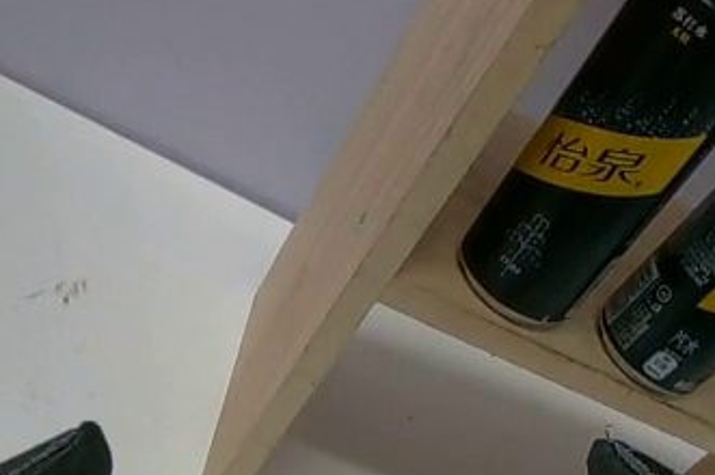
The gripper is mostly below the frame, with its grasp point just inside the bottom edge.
<question>So how far away from us is the can near (x=705, y=29) in this picture, in centimeters? Reply in plain English.</question>
<answer>Relative to the camera, the can near (x=705, y=29) sits at a depth of 26.1 cm.</answer>
<question>Where does the can near (x=705, y=29) sit laterally compared with the fingertips, in centimeters? Reply in plain English.</question>
<answer>Measured left/right from the fingertips, the can near (x=705, y=29) sits 10.6 cm to the right.</answer>
